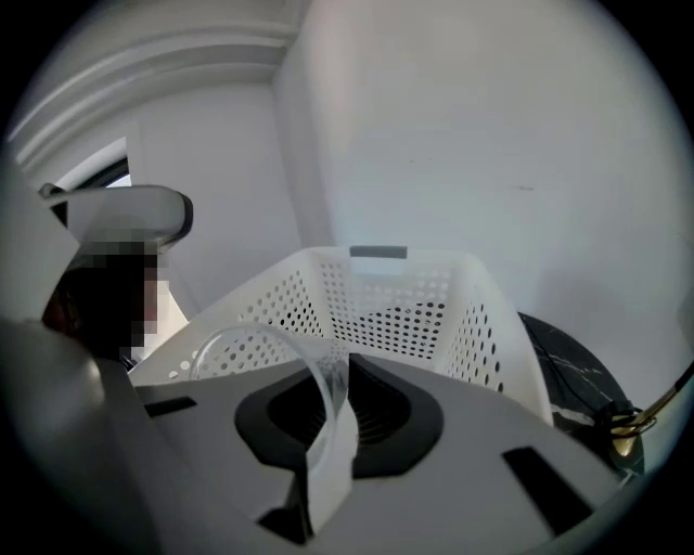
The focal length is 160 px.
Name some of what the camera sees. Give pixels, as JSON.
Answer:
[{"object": "clear plastic cup", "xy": [325, 400]}, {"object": "basket", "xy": [401, 305]}]

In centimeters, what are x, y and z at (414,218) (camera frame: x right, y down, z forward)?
(20.2, -17.3, 45.7)

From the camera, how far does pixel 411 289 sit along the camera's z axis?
0.215m

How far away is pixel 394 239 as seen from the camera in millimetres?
551

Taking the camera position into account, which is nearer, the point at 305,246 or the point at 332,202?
the point at 332,202

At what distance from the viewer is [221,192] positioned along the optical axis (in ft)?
2.661

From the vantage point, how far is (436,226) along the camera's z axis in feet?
1.355

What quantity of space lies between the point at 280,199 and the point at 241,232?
13.94 inches

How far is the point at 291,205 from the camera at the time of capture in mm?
1119

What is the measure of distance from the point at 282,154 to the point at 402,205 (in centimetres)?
99.2

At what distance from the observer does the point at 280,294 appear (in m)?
0.219

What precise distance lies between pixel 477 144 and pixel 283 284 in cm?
47.7

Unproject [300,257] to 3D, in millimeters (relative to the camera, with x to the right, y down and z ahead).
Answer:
(-72, -29, 248)

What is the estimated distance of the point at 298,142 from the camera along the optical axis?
0.737m

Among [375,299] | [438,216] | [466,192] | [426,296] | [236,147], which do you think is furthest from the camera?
[236,147]

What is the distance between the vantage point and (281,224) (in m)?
1.121

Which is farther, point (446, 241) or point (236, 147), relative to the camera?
point (236, 147)

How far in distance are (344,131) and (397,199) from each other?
0.345 metres
